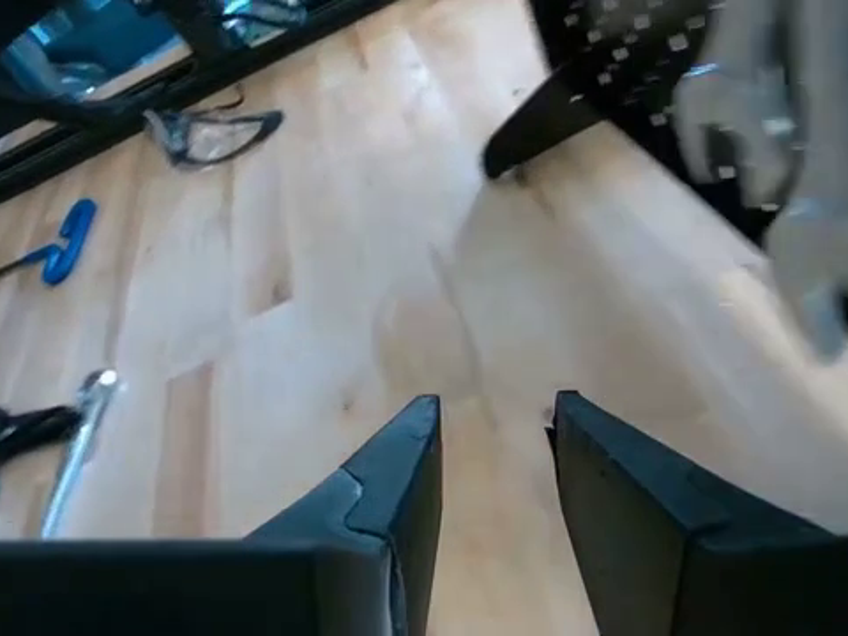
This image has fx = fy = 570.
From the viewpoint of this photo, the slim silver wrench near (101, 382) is fourteen inches away.
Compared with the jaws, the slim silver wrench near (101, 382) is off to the left.
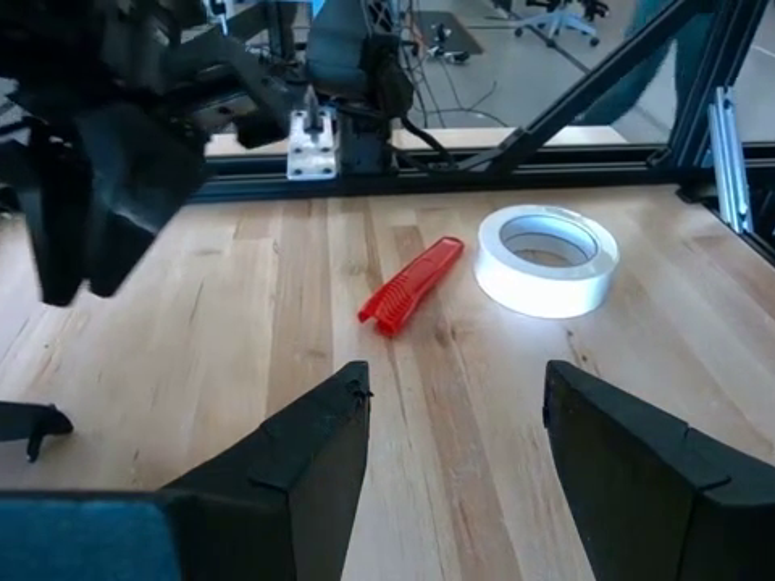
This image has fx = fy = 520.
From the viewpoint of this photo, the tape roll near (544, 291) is sixteen inches away.
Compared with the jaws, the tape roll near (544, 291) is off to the right.
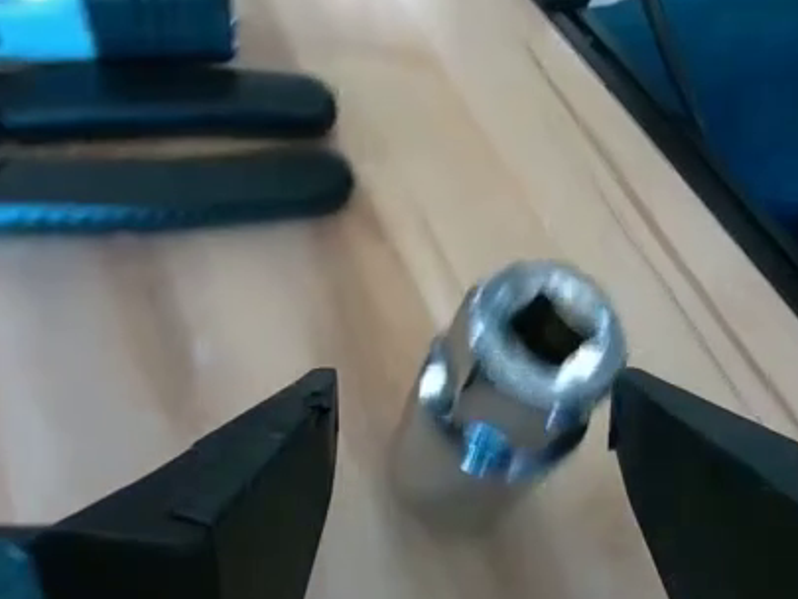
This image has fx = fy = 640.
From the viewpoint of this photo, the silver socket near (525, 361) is three inches away.
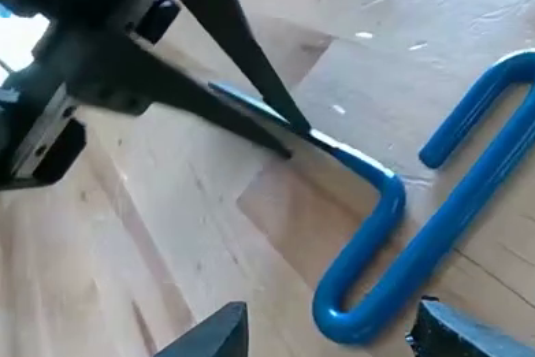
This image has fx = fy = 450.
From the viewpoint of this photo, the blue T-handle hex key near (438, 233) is four inches away.
